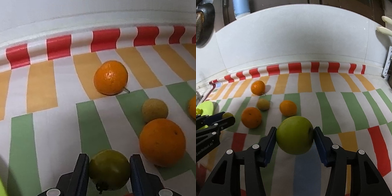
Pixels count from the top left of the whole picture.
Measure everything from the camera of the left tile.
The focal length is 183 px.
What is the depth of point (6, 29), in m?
0.230
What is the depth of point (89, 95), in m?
0.217
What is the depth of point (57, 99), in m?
0.212
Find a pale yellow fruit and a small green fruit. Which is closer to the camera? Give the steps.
Pale yellow fruit: at (155, 109), depth ~ 17.7 cm
Small green fruit: at (109, 170), depth ~ 11.0 cm
Compare the depths: 11.0 < 17.7
Answer: small green fruit
